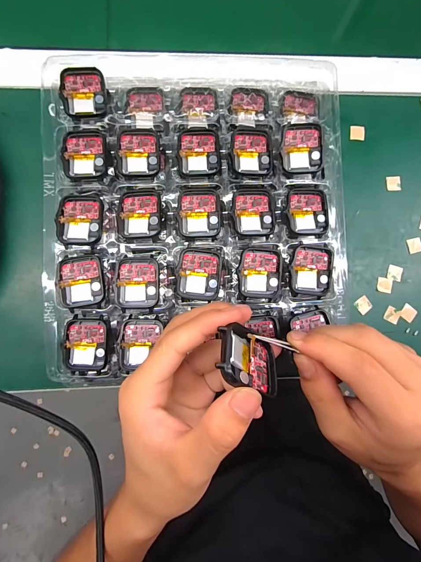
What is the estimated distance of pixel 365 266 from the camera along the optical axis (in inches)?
11.86

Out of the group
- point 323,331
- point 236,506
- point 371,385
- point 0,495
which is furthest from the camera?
point 0,495

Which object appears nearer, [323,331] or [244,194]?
[323,331]

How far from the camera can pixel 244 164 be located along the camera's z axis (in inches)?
10.32

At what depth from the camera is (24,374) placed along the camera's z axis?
272mm

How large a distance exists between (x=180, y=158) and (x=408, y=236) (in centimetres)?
25.0

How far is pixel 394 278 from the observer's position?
0.301 m

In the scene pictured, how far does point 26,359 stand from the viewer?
0.276m

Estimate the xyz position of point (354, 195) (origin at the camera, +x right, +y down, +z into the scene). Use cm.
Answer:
(15.3, -9.1, 30.5)

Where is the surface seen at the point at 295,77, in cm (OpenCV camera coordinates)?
(8.1, -19.3, 27.2)

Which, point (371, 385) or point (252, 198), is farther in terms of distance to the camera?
point (252, 198)

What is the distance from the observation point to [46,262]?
0.804ft

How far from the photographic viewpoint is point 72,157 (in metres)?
0.255

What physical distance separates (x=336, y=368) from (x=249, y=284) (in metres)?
0.106

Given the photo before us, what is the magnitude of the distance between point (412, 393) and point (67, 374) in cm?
25.0

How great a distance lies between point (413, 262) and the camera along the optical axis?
0.305 meters

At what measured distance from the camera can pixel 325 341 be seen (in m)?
0.176

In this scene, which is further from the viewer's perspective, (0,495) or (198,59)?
(0,495)

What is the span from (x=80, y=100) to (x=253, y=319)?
25.0 cm

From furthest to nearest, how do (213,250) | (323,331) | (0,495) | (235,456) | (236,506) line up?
1. (0,495)
2. (235,456)
3. (236,506)
4. (213,250)
5. (323,331)

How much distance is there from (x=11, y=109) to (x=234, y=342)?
1.088 feet

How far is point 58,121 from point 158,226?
13.0 cm

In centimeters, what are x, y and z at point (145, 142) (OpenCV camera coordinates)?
(-5.8, -12.4, 25.8)
